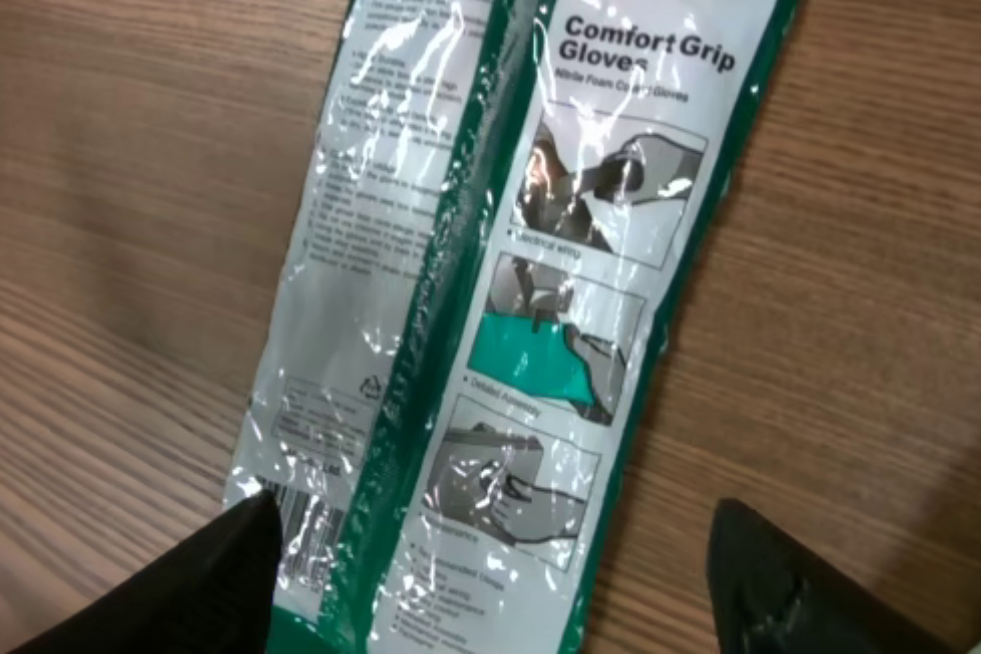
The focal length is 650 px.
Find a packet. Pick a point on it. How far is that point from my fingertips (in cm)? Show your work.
Where the fingertips would meet: pixel (491, 530), depth ≈ 9.5 cm
Packet: pixel (448, 494), depth ≈ 20.6 cm
Ahead = object depth - fingertip depth = 20.6 - 9.5 = 11.1 cm
Right of the fingertips ≈ -1.4 cm
Down from the fingertips ≈ 3.0 cm
Distance = sqrt(ahead^2 + right^2 + down^2) = sqrt(11.1^2 + (-1.4)^2 + 3.0^2) = 11.6 cm
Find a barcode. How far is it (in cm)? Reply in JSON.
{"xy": [309, 520], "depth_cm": 22.3}
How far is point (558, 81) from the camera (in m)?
0.191
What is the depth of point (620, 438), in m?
0.188
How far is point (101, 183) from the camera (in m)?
0.270
